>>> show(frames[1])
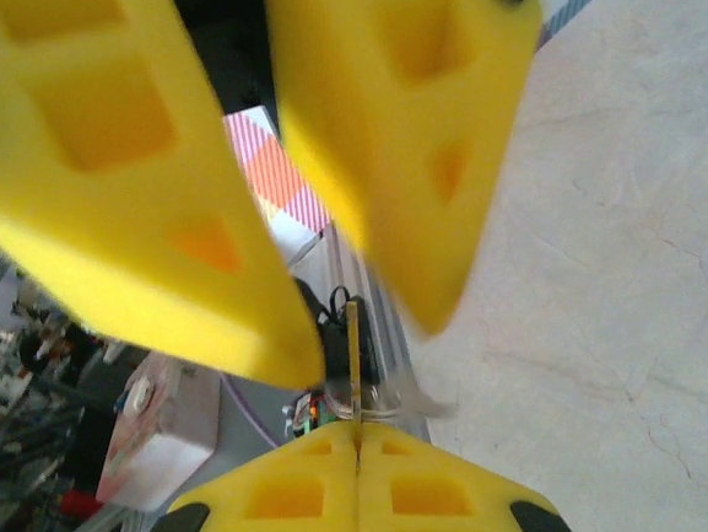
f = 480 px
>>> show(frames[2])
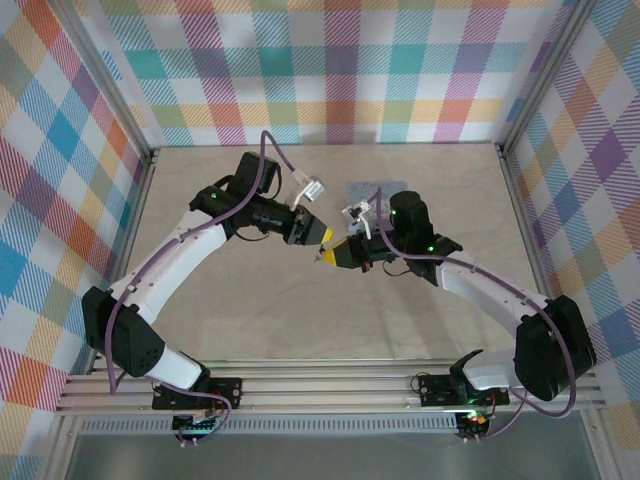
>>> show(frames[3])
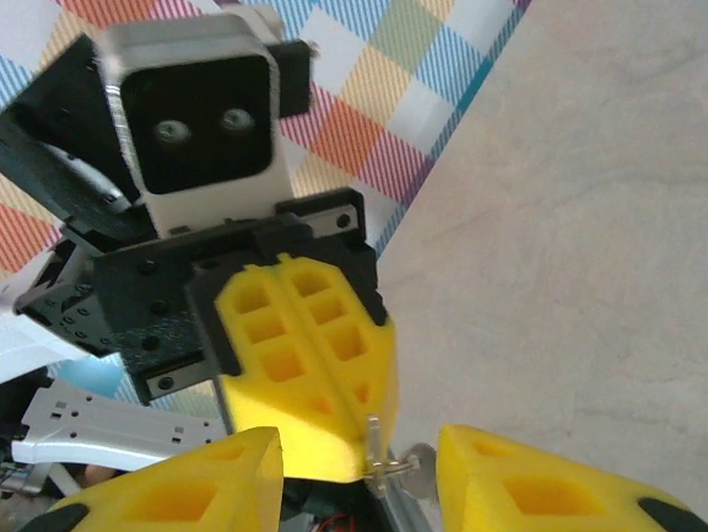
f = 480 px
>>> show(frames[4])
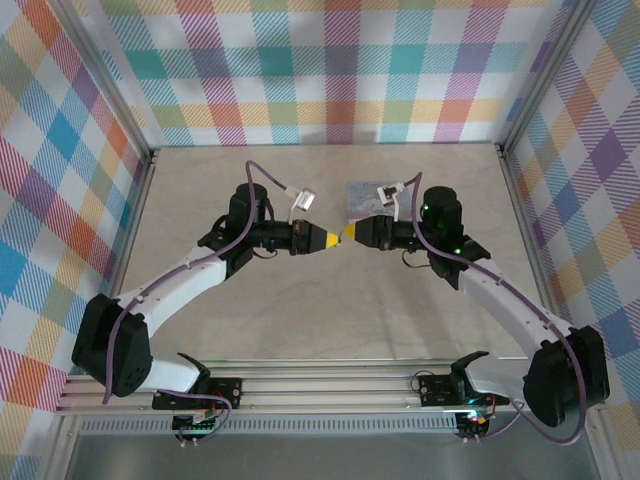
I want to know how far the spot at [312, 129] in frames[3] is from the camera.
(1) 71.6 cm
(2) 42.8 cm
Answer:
1
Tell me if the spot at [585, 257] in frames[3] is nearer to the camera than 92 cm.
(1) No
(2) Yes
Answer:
2
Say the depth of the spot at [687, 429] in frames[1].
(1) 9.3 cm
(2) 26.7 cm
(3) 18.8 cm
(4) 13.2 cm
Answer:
2
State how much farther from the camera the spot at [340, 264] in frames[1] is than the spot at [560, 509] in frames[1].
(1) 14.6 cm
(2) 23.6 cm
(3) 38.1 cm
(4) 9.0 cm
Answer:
3
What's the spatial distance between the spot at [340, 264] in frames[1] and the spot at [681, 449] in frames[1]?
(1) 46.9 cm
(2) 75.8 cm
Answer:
1
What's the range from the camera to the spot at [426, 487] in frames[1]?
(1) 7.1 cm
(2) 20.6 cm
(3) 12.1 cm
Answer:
1
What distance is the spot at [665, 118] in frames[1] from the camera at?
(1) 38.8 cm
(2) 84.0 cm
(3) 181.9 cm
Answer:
1
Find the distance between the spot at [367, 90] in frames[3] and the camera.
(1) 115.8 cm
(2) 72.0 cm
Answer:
2
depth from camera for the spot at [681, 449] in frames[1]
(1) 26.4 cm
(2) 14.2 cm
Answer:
1
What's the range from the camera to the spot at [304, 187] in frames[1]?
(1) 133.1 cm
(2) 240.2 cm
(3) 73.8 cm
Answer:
3
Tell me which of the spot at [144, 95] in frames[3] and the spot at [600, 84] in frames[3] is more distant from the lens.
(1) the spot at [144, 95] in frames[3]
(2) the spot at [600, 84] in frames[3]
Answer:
2
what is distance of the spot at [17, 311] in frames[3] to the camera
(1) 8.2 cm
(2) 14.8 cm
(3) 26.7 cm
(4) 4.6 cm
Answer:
3
